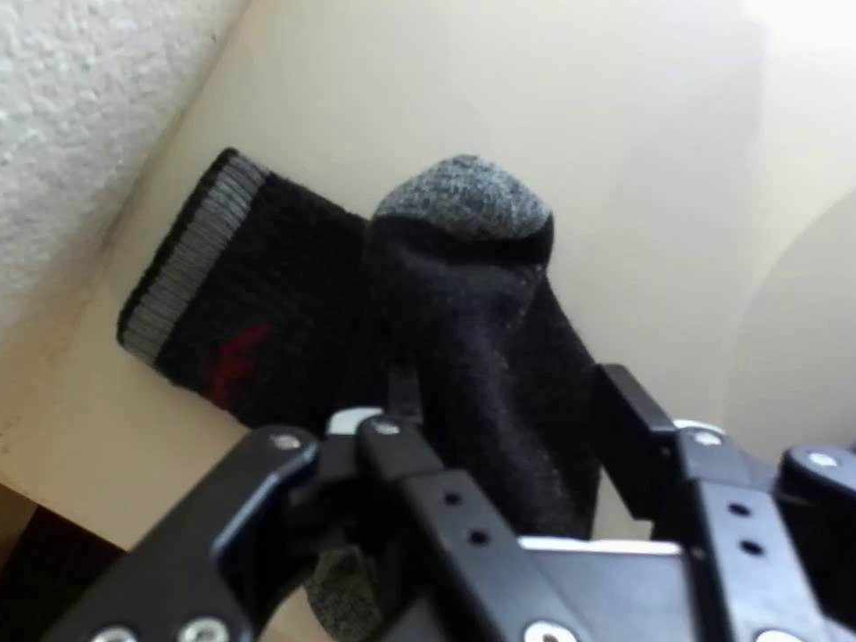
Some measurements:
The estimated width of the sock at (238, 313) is 7 cm.
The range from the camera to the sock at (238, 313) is 20 cm.
